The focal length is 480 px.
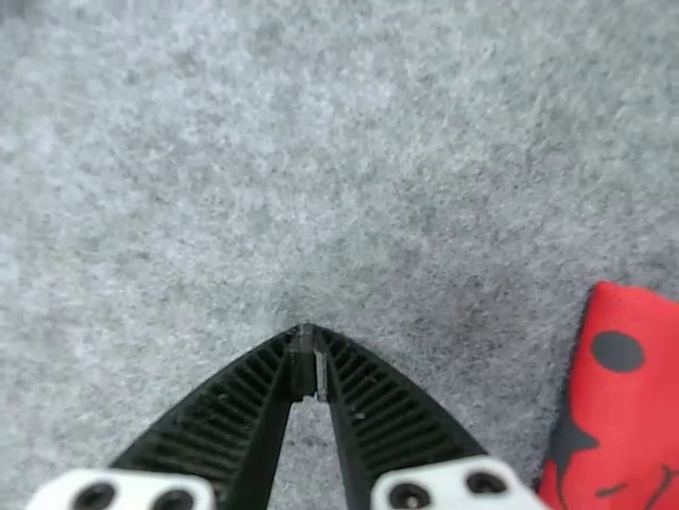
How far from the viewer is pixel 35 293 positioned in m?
0.129

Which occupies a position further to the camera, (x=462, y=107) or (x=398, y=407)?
(x=462, y=107)

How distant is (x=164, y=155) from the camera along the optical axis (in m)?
0.119

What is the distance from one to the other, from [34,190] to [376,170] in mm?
86

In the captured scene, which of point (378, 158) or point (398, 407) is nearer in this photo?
point (398, 407)

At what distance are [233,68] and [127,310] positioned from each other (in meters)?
0.069

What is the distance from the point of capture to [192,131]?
11.8cm

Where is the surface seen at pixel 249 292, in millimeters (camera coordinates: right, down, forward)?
(-21, 11, 130)

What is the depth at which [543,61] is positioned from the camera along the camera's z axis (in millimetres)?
115

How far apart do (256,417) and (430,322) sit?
59mm

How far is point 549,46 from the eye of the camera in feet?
0.376

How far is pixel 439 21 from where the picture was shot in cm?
11.2

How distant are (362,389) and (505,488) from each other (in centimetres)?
3.5

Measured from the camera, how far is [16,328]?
13.2 centimetres

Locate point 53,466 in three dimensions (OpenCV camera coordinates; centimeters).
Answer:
(-8.3, 6.5, 14.5)

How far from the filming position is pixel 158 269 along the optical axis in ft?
0.418

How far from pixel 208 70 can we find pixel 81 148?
0.121ft

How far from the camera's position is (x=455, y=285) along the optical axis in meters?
0.131

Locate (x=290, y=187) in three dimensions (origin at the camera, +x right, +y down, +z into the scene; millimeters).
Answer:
(-10, -16, 122)

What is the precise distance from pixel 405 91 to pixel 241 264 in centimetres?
6.0

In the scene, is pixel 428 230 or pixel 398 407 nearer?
pixel 398 407
